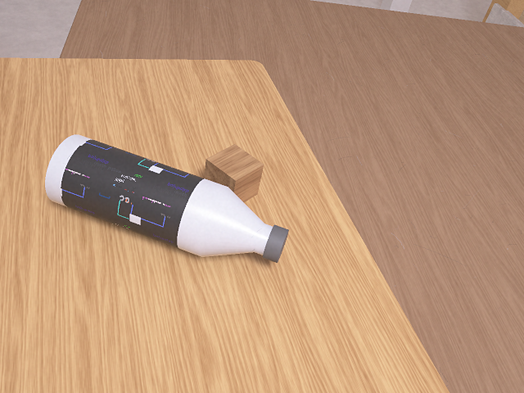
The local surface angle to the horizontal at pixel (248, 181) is 90 degrees.
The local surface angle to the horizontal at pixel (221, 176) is 89 degrees.
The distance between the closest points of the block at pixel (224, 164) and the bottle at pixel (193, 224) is 18 mm.
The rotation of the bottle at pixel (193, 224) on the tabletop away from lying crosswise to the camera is 18 degrees.
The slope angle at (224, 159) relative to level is 0 degrees.
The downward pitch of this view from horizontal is 42 degrees.
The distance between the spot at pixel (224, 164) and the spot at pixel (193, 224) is 95 mm.
